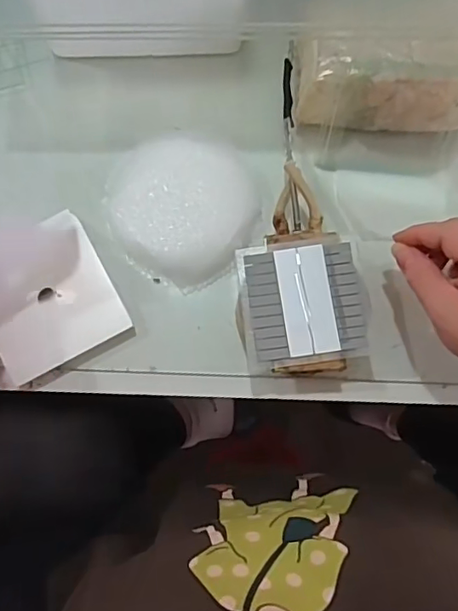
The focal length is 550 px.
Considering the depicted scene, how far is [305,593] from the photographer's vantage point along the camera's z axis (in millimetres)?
281

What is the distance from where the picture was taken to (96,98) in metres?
0.47

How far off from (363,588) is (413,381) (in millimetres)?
185

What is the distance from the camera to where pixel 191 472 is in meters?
0.81

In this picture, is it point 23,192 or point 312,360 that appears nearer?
point 312,360

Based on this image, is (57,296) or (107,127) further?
(107,127)

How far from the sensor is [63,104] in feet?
1.53

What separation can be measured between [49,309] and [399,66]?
0.32 meters

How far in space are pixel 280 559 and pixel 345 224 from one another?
0.861 feet

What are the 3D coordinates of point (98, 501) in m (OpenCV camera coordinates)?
(-0.128, 0.192, 0.542)

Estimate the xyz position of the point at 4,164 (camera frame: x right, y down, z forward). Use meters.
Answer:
(-0.189, -0.119, 0.453)

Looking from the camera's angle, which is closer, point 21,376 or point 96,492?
point 21,376

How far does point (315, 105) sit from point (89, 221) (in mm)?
199

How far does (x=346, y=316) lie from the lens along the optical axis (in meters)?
0.39

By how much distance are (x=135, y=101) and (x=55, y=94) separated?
0.234ft

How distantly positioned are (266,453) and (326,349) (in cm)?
58.3

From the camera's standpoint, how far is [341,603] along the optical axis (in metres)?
0.28

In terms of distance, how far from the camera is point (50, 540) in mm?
532

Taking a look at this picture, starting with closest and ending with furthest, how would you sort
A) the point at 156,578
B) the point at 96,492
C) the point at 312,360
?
1. the point at 156,578
2. the point at 312,360
3. the point at 96,492

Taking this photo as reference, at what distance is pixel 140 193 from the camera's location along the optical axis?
1.458ft

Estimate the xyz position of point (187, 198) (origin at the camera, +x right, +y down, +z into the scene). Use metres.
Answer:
(-0.033, -0.086, 0.441)

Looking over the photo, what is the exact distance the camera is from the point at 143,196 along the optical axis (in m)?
0.44

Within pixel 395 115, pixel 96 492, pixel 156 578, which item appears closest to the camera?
pixel 156 578
